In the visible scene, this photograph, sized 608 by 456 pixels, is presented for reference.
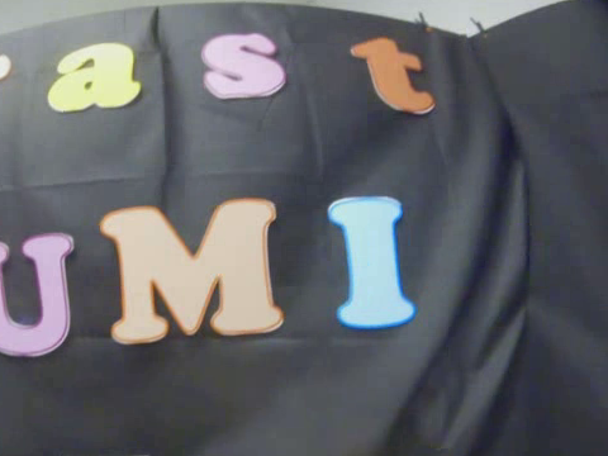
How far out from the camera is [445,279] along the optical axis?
91.2cm

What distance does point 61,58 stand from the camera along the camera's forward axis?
0.864 metres

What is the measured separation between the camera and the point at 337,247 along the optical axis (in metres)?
0.893

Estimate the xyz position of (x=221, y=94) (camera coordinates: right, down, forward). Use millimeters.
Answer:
(-159, -357, 906)

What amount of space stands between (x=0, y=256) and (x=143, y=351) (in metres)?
0.430

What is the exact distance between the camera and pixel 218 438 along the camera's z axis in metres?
0.775

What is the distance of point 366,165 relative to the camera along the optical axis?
940mm

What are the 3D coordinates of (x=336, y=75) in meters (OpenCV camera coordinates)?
(0.110, -0.429, 0.962)

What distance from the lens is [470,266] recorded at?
0.922 meters

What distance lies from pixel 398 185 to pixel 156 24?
0.727 meters

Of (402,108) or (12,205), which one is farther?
(402,108)

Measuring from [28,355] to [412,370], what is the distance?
87.9 centimetres

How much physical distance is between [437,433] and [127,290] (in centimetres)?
81.8

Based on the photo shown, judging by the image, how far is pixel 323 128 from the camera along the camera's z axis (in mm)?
934

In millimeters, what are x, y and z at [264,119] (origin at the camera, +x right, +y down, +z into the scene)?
(-71, -280, 913)

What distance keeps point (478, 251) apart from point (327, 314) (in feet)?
1.347

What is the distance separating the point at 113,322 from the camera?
0.791 metres

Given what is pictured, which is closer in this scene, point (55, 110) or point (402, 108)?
point (55, 110)

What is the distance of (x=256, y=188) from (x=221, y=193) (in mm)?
76

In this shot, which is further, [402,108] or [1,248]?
[402,108]

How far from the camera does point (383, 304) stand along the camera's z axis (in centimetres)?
88.6
